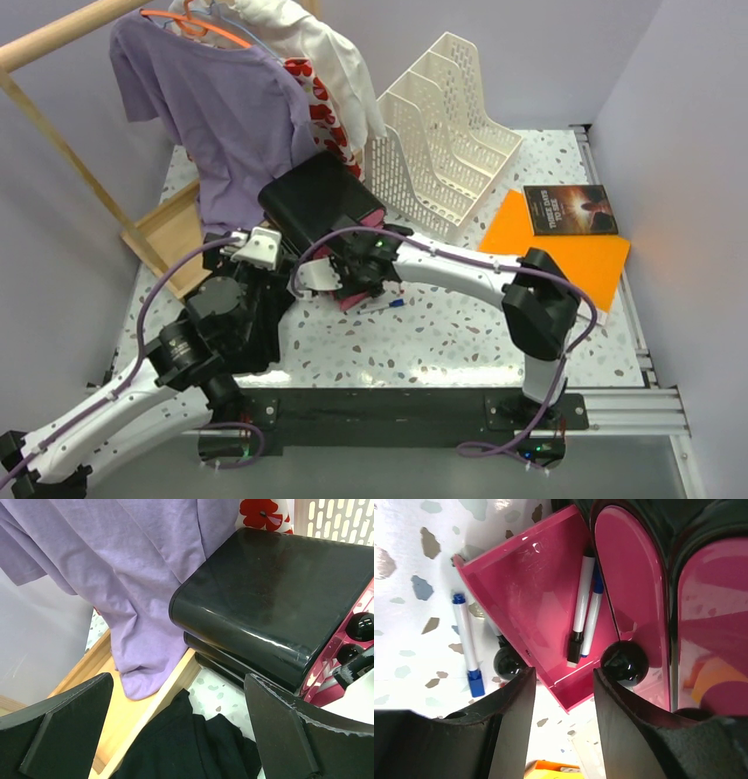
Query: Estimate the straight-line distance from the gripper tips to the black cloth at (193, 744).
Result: 185 millimeters
